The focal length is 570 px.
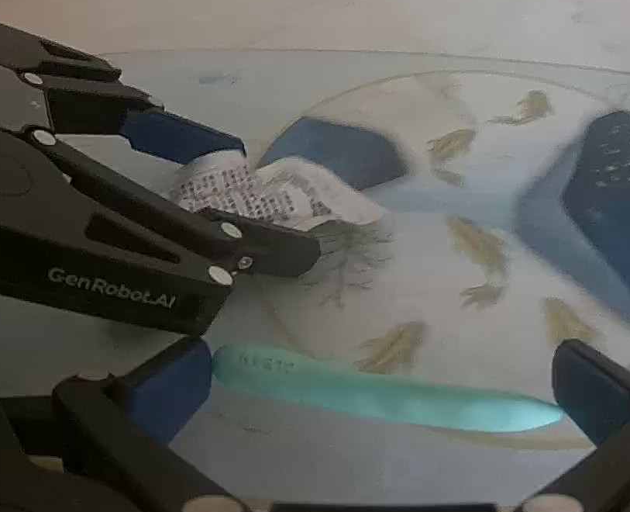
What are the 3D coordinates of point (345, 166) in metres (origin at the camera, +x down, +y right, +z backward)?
(-0.042, 0.014, -0.270)

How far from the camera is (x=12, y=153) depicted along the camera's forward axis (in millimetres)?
131

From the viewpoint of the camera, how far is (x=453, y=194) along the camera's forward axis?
0.829ft

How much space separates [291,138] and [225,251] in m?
0.137

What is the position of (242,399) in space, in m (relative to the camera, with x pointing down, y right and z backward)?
(0.047, -0.024, -0.185)

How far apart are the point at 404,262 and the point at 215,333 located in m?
0.078

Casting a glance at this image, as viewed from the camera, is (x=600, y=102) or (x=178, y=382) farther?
(x=600, y=102)

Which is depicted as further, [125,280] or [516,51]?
[516,51]

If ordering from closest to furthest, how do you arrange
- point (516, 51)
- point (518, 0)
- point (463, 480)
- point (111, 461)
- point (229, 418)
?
1. point (111, 461)
2. point (463, 480)
3. point (229, 418)
4. point (516, 51)
5. point (518, 0)

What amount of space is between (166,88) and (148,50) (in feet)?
0.215

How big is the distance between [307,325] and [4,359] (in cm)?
11.9

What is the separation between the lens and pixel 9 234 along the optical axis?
0.370ft

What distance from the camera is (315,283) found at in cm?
21.8

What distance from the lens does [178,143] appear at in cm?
22.7

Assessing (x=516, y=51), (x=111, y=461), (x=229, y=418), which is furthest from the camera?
(x=516, y=51)

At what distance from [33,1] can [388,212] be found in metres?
0.458

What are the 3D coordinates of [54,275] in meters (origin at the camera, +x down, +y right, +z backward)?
(0.005, -0.060, -0.123)

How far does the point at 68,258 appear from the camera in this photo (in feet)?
0.401

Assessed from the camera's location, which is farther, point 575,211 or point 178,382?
point 575,211

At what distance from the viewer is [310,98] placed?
318 millimetres

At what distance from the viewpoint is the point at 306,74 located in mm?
339

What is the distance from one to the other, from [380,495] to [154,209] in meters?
0.103

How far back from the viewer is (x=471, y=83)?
325mm
